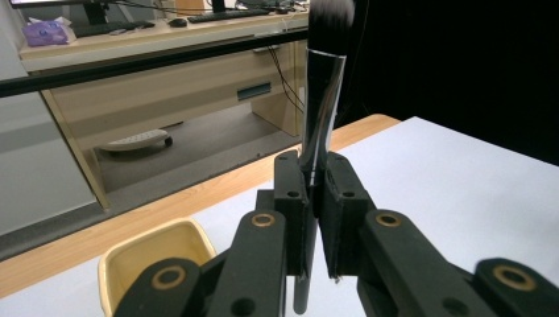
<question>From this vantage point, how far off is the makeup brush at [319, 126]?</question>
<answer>0.088 metres.</answer>
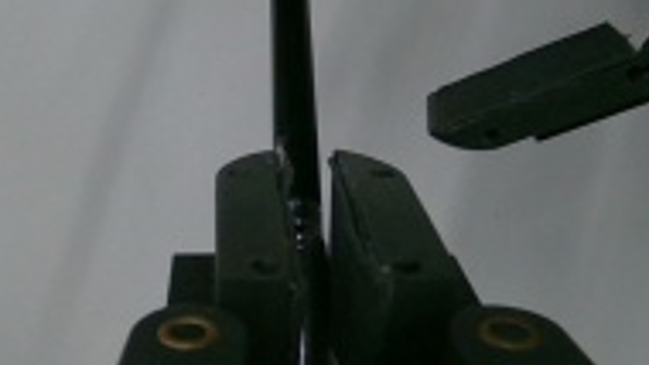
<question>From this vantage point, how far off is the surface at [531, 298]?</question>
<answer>0.211 metres.</answer>
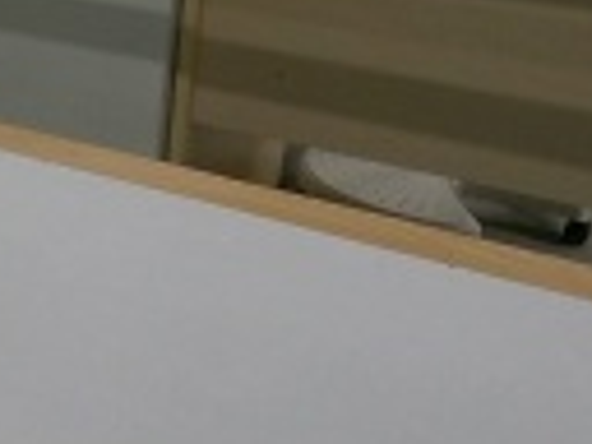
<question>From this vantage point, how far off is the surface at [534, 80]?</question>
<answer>1.480 metres.</answer>
